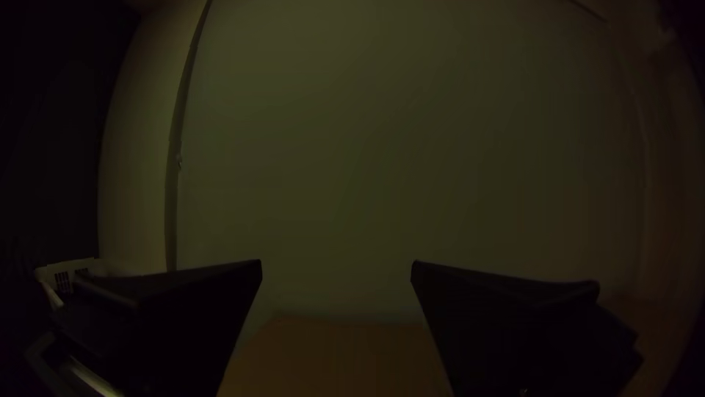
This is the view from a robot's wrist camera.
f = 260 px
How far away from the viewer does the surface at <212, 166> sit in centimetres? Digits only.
66.2
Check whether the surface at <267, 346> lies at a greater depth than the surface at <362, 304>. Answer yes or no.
no
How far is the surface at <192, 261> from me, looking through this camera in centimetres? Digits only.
66.6
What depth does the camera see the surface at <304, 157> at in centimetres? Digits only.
62.3
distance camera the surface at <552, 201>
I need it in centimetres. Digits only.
52.4
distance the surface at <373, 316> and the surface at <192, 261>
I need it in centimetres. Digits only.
54.3
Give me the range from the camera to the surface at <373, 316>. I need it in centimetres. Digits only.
58.1
